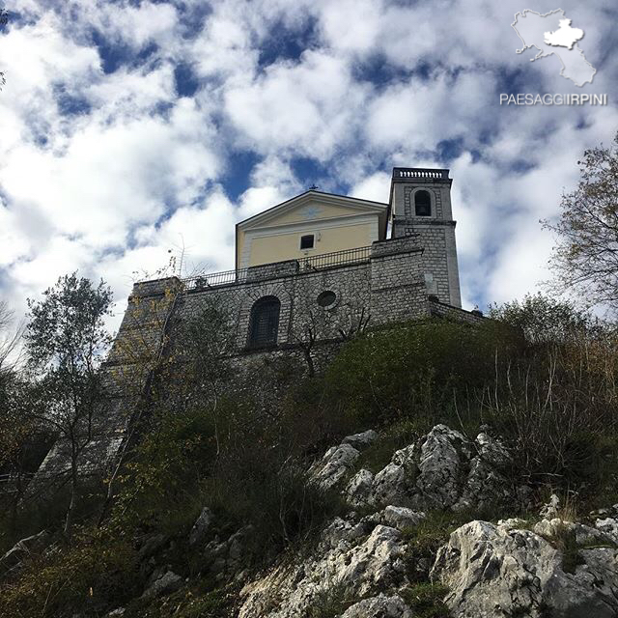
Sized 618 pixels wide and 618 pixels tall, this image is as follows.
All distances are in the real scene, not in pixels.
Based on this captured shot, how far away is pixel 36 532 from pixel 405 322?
34.8ft

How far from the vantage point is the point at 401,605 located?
15.8ft

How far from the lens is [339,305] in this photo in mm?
17922

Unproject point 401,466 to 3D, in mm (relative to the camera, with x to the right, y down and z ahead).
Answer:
(1349, 2310, 7715)

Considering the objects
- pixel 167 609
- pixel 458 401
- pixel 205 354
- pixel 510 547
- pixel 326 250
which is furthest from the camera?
pixel 326 250

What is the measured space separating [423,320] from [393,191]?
45.3 feet

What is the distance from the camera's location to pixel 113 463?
1298 centimetres

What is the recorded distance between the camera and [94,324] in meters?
12.3

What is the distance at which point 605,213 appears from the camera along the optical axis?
11.8 meters

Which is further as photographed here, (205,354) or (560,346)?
(205,354)

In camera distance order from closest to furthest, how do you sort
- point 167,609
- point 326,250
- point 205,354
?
point 167,609
point 205,354
point 326,250

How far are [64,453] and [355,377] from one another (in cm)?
818

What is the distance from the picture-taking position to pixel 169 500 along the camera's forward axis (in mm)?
9453

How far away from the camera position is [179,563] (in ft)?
25.2

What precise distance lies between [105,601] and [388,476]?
4.45m

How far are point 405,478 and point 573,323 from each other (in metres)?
8.89

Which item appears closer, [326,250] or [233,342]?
[233,342]

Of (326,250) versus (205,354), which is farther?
(326,250)

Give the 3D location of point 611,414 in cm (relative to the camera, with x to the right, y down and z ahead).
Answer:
(481, 168, 838)

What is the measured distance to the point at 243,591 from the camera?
21.4 feet

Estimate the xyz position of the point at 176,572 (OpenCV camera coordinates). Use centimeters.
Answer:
(-190, 376, 753)

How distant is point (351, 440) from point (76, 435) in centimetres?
736

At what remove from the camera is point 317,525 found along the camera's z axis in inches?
276
